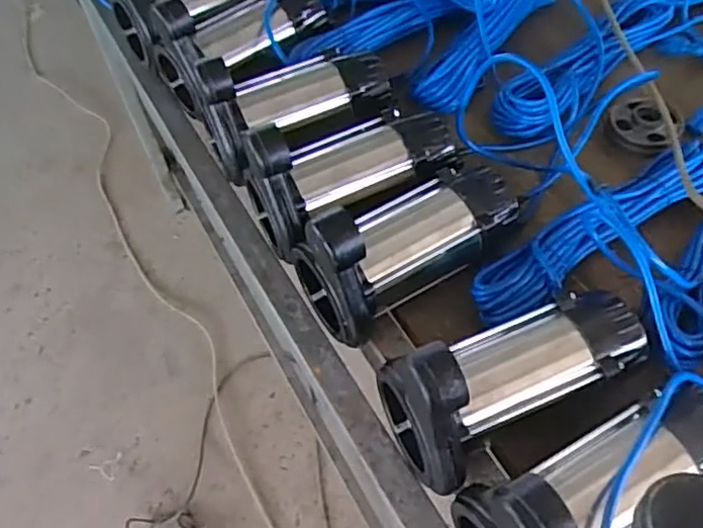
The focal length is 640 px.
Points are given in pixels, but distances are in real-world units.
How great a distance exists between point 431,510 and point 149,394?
113.0 centimetres

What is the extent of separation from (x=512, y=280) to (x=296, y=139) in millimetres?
334

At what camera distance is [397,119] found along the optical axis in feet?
2.427

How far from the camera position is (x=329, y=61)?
84.2 centimetres

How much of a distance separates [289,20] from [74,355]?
1.182m

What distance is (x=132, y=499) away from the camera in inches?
55.38

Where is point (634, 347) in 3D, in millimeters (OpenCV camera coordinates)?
(252, 74, 564)

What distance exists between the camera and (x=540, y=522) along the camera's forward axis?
1.328ft

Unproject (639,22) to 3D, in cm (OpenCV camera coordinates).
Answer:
(41.8, -34.9, 92.1)

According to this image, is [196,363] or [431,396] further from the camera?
[196,363]

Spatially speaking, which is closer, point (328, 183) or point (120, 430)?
point (328, 183)

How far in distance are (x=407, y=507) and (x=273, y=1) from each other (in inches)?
27.40

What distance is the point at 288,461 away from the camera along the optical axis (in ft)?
4.747

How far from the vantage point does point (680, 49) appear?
2.911ft

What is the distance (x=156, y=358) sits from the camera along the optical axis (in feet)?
5.213

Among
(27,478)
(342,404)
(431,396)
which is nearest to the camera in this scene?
(431,396)

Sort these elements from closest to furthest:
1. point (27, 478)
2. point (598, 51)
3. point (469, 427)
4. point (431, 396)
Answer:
point (431, 396) → point (469, 427) → point (598, 51) → point (27, 478)

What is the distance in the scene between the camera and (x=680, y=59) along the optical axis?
90.2 cm

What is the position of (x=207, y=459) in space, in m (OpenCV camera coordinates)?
(-0.331, 0.450, 1.462)

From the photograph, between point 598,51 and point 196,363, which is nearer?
point 598,51

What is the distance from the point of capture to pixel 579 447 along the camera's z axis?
51.3 centimetres

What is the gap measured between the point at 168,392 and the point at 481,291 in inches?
43.54

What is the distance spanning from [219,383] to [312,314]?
0.945m
